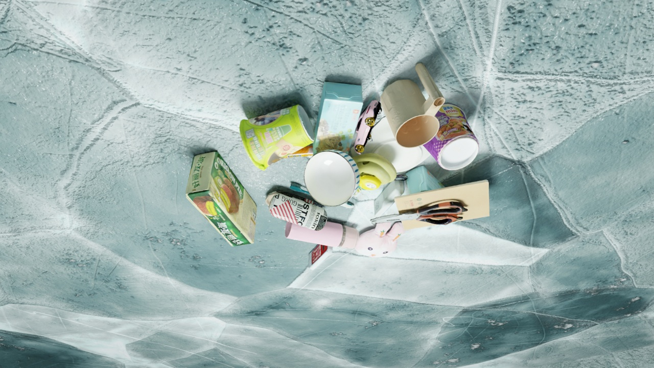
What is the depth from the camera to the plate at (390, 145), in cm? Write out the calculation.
Edges: (373, 127), (421, 163)
True size across the line of sight ≈ 13.2 cm
Size in the image = √((421 − 373)² + (163 − 127)²) = 60 px
Focal length ≈ 470 px
Depth = focal length × true size / size in the image = 470 × 13.2 / 60 = 103.4 cm
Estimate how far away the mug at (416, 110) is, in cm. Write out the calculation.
Edges: (396, 80), (431, 139)
True size across the line of sight ≈ 12.6 cm
Size in the image = √((431 − 396)² + (139 − 80)²) = 69 px
Depth = focal length × true size / size in the image = 470 × 12.6 / 69 = 85.8 cm
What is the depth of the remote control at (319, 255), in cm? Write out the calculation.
Edges: (309, 268), (331, 247)
True size across the line of sight ≈ 9.0 cm
Size in the image = √((331 − 309)² + (268 − 247)²) = 30 px
Depth = focal length × true size / size in the image = 470 × 9.0 / 30 = 141.0 cm
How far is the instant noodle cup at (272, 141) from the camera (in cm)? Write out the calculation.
Edges: (245, 149), (308, 117)
True size across the line of sight ≈ 14.2 cm
Size in the image = √((308 − 245)² + (149 − 117)²) = 71 px
Depth = focal length × true size / size in the image = 470 × 14.2 / 71 = 94.0 cm
